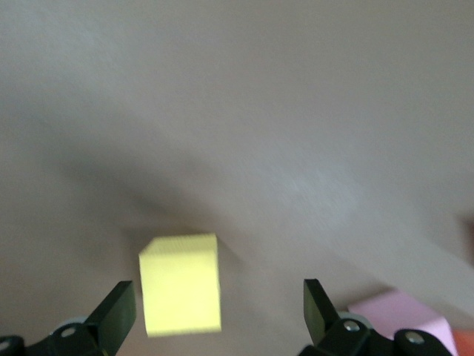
In the wrist camera frame, the gripper points at the pink block at (392, 311) by going down.
Horizontally, the yellow block at (178, 265) is offset from the gripper to the left.
In the pointing direction, the distance still to close between the jaws and the pink block at (392, 311) is 9.1 cm.
To line the gripper up with the pink block at (392, 311), it needs to move 15.5 cm right.
Looking down the gripper's axis, the fingertips are behind the yellow block at (178, 265) by 6.0 cm.
